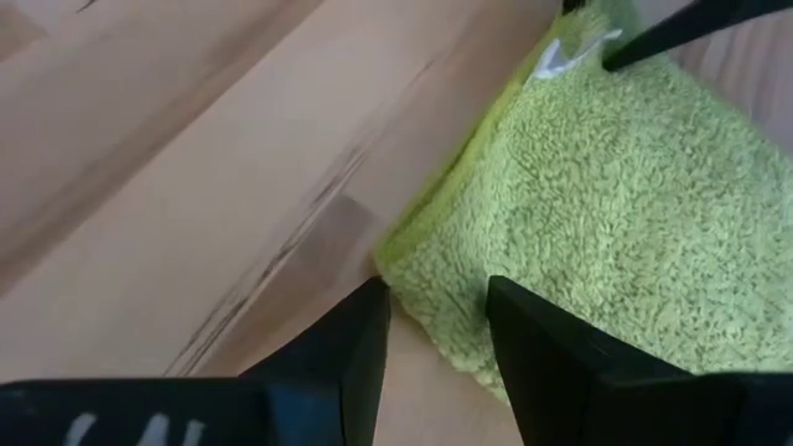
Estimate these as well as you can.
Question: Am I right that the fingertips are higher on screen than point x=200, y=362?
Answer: yes

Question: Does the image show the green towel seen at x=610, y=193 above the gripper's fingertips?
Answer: yes

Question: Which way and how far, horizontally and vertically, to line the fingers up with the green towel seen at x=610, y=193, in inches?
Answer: right 2.3, up 0.8

